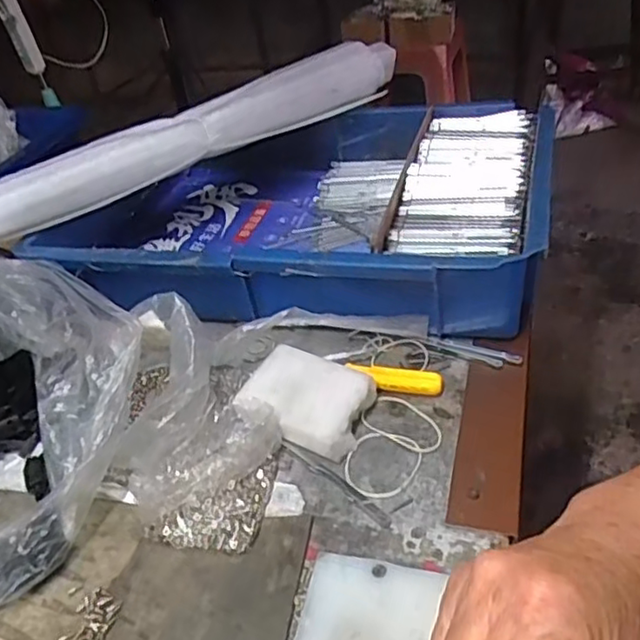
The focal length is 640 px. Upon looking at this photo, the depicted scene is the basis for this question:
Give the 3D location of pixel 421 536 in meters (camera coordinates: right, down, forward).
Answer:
(0.056, 0.120, 0.361)

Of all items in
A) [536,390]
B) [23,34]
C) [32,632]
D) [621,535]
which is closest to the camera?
[621,535]

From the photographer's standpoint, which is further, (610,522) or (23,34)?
(23,34)

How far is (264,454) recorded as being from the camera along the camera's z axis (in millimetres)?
407

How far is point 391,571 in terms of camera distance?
0.339m

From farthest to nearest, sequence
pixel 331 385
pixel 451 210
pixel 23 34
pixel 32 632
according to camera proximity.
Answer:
pixel 23 34 > pixel 451 210 > pixel 331 385 > pixel 32 632

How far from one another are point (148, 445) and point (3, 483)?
0.113 m

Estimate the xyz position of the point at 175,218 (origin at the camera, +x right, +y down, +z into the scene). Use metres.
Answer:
(-0.152, -0.107, 0.675)

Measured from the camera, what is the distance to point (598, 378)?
123.9cm

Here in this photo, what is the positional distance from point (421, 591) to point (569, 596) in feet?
0.448

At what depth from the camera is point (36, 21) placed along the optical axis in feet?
6.419

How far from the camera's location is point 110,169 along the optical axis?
539mm

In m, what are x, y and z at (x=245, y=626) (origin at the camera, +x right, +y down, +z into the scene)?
(-0.038, 0.158, 0.336)

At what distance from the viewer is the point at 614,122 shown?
1.937m

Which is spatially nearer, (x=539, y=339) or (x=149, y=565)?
(x=149, y=565)

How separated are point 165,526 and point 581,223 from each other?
1486 millimetres

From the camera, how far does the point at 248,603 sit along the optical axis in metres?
0.346

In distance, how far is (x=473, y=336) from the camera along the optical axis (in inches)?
18.56

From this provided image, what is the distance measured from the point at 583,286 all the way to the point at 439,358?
1.101m

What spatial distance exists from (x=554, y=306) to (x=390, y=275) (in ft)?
3.469

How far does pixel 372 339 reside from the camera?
48.6cm

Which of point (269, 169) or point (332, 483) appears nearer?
point (332, 483)

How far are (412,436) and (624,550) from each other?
0.615 ft
